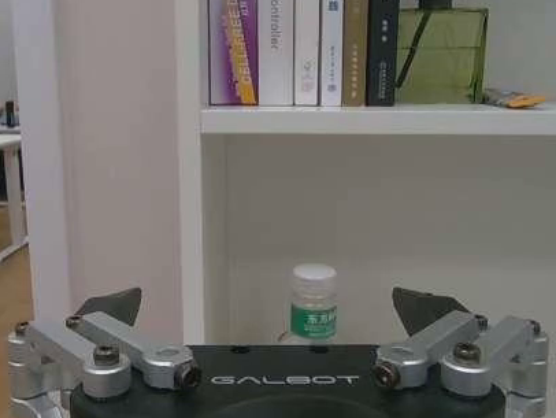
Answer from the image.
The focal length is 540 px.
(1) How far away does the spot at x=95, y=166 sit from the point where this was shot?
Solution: 674 mm
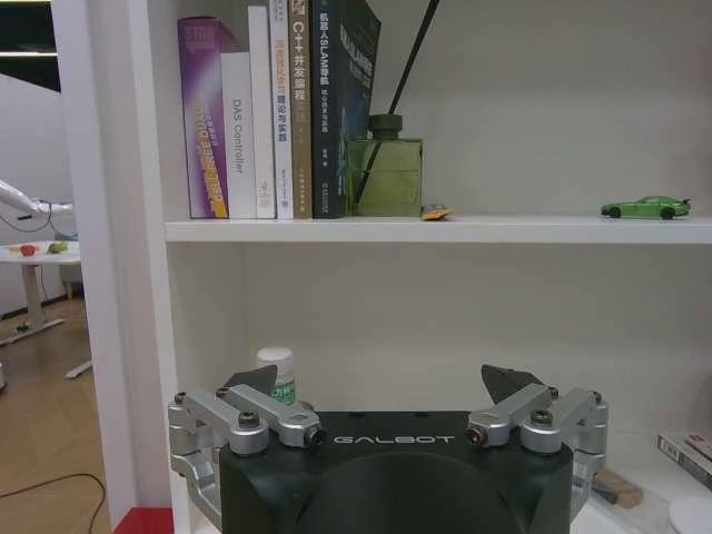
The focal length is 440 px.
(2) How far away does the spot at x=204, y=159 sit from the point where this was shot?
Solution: 464 mm
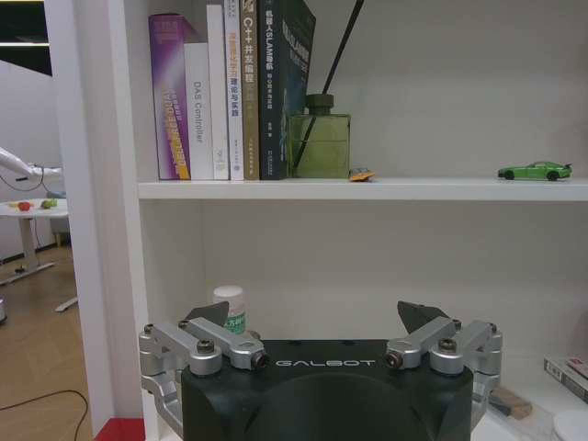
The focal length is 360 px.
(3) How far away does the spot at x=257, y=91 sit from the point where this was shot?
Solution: 444 mm
